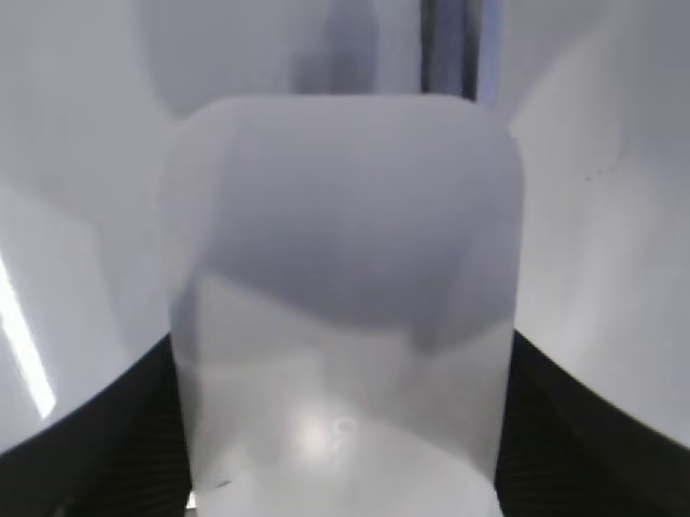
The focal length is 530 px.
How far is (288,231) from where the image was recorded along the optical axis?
0.09 metres

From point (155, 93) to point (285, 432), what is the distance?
0.278 ft

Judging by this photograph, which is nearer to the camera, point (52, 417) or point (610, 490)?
point (610, 490)

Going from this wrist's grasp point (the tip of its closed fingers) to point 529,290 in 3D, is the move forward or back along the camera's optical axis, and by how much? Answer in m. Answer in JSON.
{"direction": "forward", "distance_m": 0.050}

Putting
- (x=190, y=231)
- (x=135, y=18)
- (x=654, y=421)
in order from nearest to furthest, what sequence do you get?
1. (x=190, y=231)
2. (x=135, y=18)
3. (x=654, y=421)

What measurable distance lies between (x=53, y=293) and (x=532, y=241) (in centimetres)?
14.2

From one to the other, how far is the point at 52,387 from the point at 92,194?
0.230ft

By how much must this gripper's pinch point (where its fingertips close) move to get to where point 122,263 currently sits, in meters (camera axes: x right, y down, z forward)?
(-0.062, -0.018, 0.029)

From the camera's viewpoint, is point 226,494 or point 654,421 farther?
point 654,421

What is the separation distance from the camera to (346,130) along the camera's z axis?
8.8 centimetres

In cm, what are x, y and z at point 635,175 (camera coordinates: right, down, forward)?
(8.4, -1.9, 15.5)

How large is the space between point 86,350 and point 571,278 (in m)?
0.15

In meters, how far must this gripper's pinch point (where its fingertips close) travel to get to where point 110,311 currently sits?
0.08

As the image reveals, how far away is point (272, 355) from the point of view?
0.10 meters

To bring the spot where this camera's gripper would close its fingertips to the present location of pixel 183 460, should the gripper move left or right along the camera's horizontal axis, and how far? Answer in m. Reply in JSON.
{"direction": "left", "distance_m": 0.029}

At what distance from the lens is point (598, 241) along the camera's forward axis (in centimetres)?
16.5

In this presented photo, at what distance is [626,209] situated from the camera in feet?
0.53

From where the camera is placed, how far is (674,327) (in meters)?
0.18

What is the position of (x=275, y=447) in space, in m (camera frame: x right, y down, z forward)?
(-0.014, 0.041, 0.105)

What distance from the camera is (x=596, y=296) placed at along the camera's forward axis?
17.4 cm

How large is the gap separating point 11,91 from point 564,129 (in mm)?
142

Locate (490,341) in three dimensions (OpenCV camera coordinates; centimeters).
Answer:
(2.7, 2.0, 10.1)

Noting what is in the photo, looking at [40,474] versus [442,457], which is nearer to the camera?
[40,474]

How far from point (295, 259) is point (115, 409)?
0.121 ft

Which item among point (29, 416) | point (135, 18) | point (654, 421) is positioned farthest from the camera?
point (654, 421)

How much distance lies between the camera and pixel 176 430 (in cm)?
9.5

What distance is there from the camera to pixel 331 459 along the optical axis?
10.6 cm
